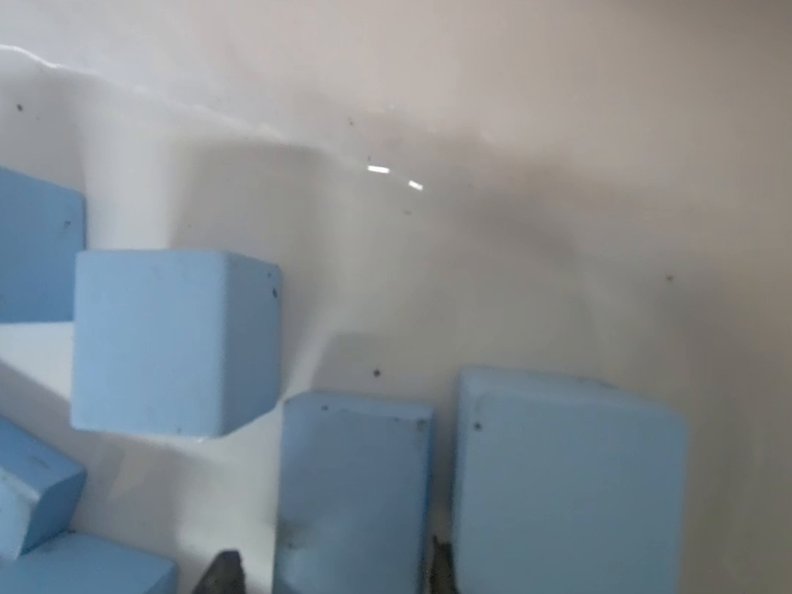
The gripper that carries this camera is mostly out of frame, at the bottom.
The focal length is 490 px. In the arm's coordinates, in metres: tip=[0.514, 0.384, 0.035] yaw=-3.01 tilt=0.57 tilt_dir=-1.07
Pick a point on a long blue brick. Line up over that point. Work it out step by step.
Long blue brick: at (348, 506)
Spot straight below the gripper: (340, 575)
Offset right in the picture ≈ 0.002 m
Offset up in the picture ≈ 0.013 m
Picture right, in the arm's axes = (cos(yaw), sin(yaw)) = (cos(-3.01), sin(-3.01)) = (-0.991, -0.131)
Picture up, in the arm's axes = (-sin(yaw), cos(yaw)) = (0.131, -0.991)
Move = offset right × picture right + offset up × picture up = 0.002 × (-0.991, -0.131) + 0.013 × (0.131, -0.991) = (0.000, -0.013) m
Goal = tip + move = (0.514, 0.384) + (0.000, -0.013) = (0.514, 0.371) m
Distance to move = √(0.000² + (-0.013)²) = 0.013 m
Already lined up (within 0.02 m)? 0.013 < 0.02, so yes
